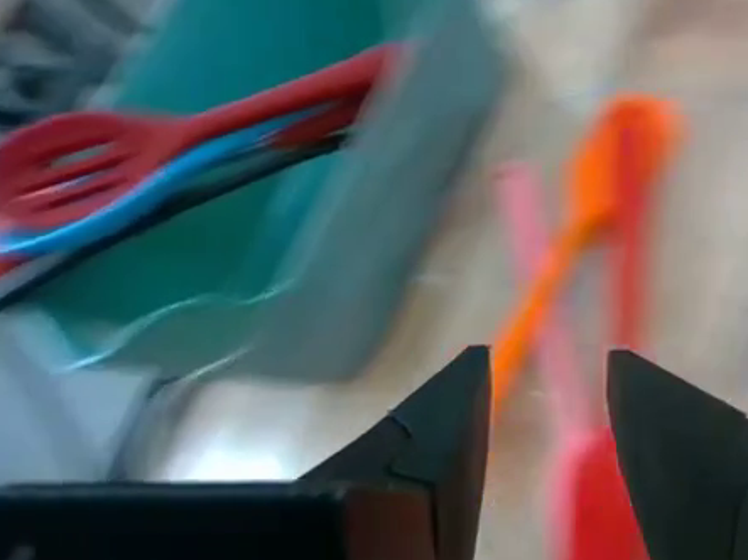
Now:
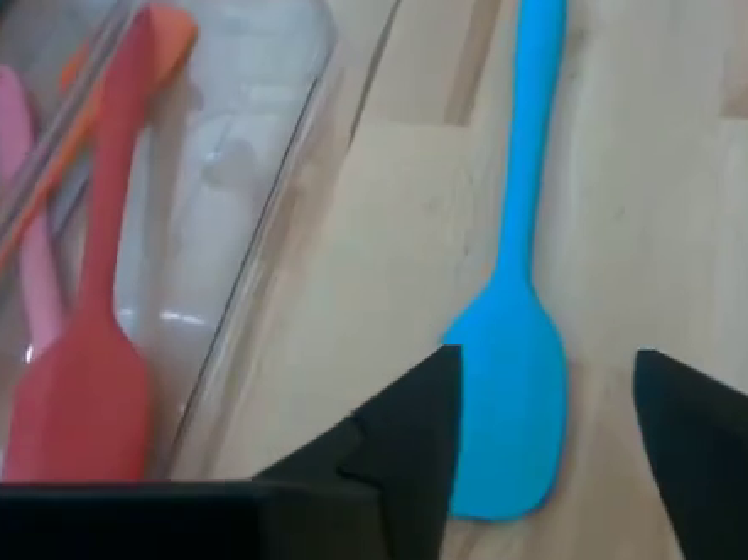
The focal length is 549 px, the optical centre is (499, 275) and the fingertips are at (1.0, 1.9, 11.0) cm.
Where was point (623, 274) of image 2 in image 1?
out of view
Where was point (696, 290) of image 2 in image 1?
out of view
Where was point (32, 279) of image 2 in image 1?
[554, 386]
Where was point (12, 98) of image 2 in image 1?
[529, 189]
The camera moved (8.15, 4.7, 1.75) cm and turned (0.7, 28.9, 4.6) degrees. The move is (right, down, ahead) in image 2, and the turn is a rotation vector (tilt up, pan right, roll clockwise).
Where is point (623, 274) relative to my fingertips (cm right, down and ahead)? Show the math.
Same point in image 1: out of view, so can't triangulate
Depth ≈ 17.8 cm
Right of the camera = (x - centre x) × depth / focal length = (623 - 499) × 17.8 / 549 = 4.0 cm
Down from the camera = (y - centre y) × depth / focal length = (274 - 275) × 17.8 / 549 = 0.0 cm
From the fingertips = (right, down, depth) - fingertips = (4.0, 0.0, 17.8) - (1.0, 1.9, 11.0) = (3.0, -1.9, 6.8) cm
Between the fingers? no
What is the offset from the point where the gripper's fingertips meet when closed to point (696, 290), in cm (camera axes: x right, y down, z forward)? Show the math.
Same point in image 1: out of view, so can't triangulate
Depth ≈ 17.3 cm
Right of the camera = (x - centre x) × depth / focal length = (696 - 499) × 17.3 / 549 = 6.2 cm
Down from the camera = (y - centre y) × depth / focal length = (290 - 275) × 17.3 / 549 = 0.5 cm
From the fingertips = (right, down, depth) - fingertips = (6.2, 0.5, 17.3) - (1.0, 1.9, 11.0) = (5.2, -1.4, 6.3) cm
Between the fingers? no
